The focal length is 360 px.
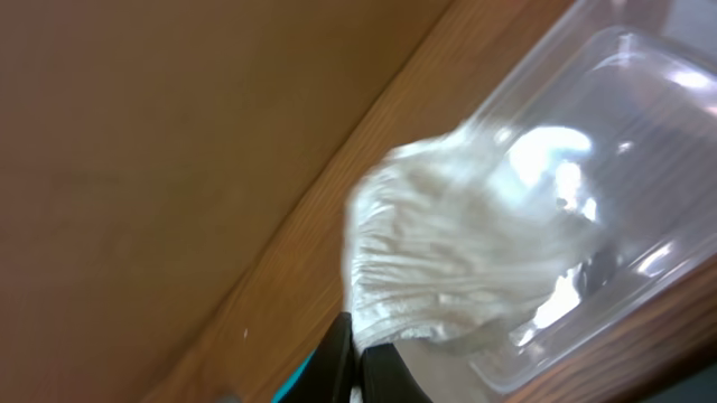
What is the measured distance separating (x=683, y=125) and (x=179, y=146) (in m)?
0.468

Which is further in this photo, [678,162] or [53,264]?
[53,264]

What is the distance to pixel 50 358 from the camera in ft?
1.604

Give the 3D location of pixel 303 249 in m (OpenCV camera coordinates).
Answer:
(-0.080, 0.076, 0.560)

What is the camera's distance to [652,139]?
1.037 ft

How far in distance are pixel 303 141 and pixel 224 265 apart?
0.819 feet

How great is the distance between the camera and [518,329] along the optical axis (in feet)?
1.198

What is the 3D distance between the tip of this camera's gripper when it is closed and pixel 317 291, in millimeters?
454

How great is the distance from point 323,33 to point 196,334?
1.925 ft

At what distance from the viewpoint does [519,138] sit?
0.383m

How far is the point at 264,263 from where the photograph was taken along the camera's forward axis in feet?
1.983

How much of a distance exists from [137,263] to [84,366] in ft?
0.762

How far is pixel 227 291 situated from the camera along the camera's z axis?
0.642 m

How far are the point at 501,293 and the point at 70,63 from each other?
1.398 feet

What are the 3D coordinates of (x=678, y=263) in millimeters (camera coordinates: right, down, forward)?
(277, 55, 308)

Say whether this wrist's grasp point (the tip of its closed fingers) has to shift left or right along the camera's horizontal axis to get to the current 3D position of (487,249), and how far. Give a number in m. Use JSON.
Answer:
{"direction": "right", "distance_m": 0.138}

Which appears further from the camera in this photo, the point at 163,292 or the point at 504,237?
the point at 163,292

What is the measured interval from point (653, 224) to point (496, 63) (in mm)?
228

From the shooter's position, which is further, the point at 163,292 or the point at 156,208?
the point at 163,292

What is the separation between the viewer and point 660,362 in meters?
0.311

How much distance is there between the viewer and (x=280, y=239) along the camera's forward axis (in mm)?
589

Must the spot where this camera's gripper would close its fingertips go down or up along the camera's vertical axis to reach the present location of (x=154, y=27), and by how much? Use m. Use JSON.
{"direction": "up", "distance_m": 0.172}

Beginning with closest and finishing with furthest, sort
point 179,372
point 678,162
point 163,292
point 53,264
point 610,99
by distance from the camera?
1. point 678,162
2. point 610,99
3. point 53,264
4. point 163,292
5. point 179,372

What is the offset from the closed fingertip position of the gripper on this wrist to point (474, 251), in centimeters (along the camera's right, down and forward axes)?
(12.6, 1.9, 28.7)

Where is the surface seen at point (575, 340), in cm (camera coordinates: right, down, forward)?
(21.1, 13.5, 34.5)

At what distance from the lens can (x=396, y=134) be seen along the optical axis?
1.589 feet

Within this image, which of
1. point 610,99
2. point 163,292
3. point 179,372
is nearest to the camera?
point 610,99
